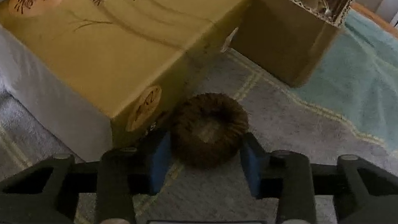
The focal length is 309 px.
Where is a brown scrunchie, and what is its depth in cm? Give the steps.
Position in the image: (217, 110)
Edges: (201, 93), (217, 166)
Span in the image = √((217 - 201)² + (166 - 93)²) = 75 px
Physical span ≈ 3.8 cm
Distance from the camera = focal length × physical span / span in the image = 309 × 3.8 / 75 = 15.7 cm
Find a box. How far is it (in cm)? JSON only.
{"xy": [287, 31], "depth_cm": 19.7}
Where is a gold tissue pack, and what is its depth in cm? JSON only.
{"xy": [117, 31], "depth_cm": 13.4}
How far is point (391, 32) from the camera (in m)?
0.335
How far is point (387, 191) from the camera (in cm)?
7.0
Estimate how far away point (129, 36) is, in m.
0.134
